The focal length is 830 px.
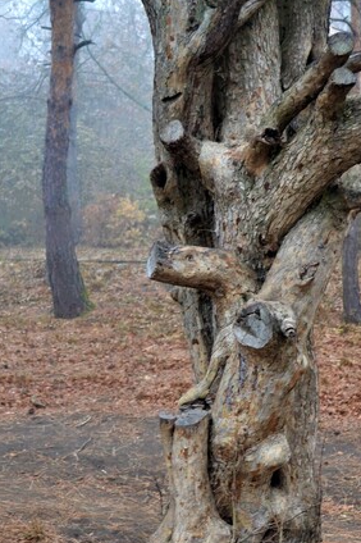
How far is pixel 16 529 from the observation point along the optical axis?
6.30m

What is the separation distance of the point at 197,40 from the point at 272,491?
2.22 meters

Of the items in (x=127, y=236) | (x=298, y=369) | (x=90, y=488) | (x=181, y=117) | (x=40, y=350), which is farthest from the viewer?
(x=127, y=236)

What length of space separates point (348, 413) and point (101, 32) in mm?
39011

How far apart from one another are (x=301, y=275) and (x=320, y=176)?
468 millimetres

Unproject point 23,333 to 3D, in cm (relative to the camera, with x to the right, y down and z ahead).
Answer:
(-288, 116, 1546)

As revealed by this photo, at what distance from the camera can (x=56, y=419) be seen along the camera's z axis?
393 inches

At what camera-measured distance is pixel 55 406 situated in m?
10.6

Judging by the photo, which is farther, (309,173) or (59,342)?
(59,342)

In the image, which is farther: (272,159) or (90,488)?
(90,488)

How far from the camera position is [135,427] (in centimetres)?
956

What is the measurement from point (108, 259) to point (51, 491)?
14.9 m

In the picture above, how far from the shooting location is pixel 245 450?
3705mm

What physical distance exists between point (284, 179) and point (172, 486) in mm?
1547

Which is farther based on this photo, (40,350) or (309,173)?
(40,350)

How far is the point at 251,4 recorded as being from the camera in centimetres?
416

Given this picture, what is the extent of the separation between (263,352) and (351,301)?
1134cm

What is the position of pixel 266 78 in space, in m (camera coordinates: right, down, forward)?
(0.45, -1.00, 4.41)

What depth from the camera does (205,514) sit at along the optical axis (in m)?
3.76

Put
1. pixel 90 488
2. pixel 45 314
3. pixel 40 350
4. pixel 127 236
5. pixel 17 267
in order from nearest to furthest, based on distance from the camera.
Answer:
pixel 90 488
pixel 40 350
pixel 45 314
pixel 17 267
pixel 127 236

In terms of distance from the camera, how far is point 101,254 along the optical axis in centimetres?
2393

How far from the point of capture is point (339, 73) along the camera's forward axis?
355 centimetres

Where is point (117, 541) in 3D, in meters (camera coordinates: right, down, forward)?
(-0.48, 2.03, 6.12)
